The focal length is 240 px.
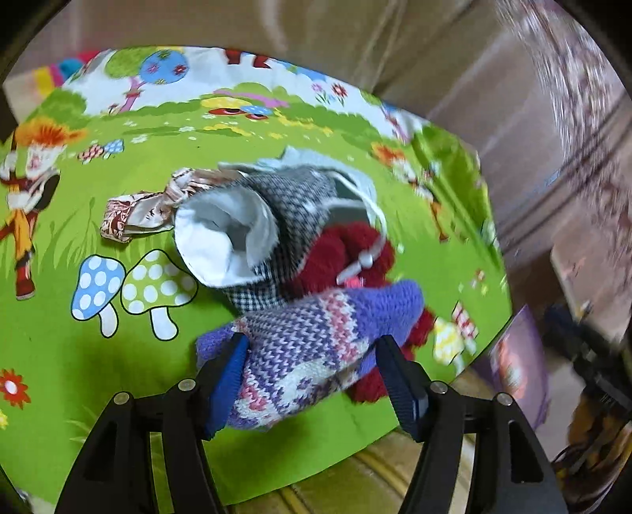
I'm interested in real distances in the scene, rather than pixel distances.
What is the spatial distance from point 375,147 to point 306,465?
506 mm

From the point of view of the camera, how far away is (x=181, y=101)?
0.897ft

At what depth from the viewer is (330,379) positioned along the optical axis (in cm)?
10.6

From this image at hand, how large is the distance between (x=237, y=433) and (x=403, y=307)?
4.87 inches

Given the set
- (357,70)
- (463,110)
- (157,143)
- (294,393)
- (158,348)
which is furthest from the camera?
(463,110)

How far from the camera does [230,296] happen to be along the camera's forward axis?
147 mm

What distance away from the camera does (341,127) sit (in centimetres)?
41.9

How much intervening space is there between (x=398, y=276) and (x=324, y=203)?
0.169 m

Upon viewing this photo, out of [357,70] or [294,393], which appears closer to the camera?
[294,393]

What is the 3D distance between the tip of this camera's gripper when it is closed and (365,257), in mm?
59

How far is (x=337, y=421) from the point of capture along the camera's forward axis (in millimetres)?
152

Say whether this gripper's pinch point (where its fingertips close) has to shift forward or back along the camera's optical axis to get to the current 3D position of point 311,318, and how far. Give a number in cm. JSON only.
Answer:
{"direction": "back", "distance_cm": 2.8}

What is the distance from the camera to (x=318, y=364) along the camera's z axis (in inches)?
3.90

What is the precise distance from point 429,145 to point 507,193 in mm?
645

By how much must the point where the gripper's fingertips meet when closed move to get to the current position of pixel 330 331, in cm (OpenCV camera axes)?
(0.8, -1.0, -3.0)

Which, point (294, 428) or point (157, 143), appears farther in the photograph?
point (157, 143)

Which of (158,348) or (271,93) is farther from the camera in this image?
(271,93)

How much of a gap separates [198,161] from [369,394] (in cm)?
26.8

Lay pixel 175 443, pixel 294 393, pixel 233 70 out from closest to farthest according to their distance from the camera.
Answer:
pixel 175 443, pixel 294 393, pixel 233 70

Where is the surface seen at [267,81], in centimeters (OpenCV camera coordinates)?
(-9.0, -39.5, 38.1)

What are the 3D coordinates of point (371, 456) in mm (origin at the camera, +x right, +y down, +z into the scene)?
(45, 138, 142)

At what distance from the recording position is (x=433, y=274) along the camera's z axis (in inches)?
11.26

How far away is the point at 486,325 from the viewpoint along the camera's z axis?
29.4 centimetres

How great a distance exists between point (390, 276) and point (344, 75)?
518 millimetres

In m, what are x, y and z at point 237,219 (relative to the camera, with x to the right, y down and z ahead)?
(-0.041, -0.030, 0.127)

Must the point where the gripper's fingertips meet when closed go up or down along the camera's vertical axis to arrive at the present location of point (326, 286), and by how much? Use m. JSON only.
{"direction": "up", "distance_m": 0.027}

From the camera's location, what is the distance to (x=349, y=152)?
0.364 meters
